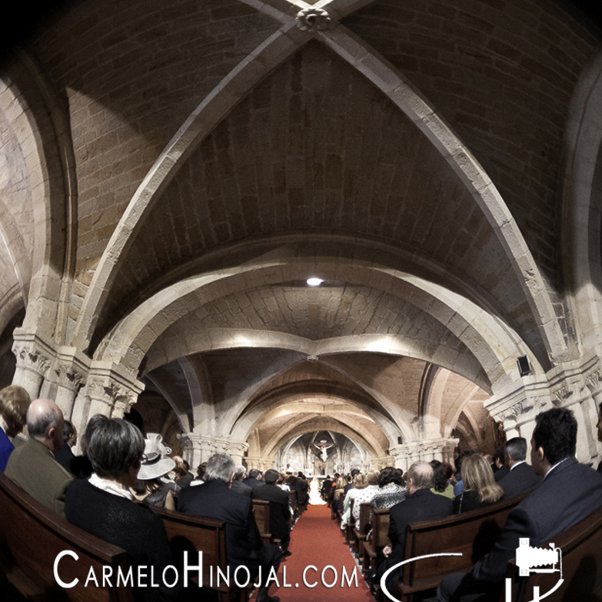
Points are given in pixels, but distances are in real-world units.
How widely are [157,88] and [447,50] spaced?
2.73 metres

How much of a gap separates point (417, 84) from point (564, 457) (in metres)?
3.98

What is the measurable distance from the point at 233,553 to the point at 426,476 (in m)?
1.23

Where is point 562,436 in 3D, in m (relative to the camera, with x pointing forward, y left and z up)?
(1.56, -0.90, -0.46)

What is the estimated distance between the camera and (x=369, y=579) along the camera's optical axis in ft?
8.41

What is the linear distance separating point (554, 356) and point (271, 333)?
654cm

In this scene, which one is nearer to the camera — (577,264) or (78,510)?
(78,510)

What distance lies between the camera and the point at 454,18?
3.93 meters

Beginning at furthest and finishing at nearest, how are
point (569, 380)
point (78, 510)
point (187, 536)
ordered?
point (569, 380), point (187, 536), point (78, 510)

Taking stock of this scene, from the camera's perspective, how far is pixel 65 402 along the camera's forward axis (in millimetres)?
3302

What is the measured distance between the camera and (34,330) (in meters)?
2.64

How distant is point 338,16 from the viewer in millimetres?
4056

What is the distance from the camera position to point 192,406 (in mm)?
10540

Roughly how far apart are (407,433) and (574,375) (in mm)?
9239

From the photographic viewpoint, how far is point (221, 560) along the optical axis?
1797 millimetres

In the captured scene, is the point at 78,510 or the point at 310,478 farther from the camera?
the point at 310,478

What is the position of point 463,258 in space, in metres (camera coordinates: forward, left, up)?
(5.48, -1.94, 0.51)

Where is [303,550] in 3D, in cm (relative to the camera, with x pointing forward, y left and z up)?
(325, -2, -175)

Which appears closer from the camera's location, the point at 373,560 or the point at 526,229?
the point at 373,560

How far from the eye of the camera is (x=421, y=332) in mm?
7888

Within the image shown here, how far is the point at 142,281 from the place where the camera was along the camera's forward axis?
18.8 feet

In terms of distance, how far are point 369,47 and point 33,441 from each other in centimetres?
420

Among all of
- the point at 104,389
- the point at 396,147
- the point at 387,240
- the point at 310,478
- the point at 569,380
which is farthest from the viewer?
the point at 310,478
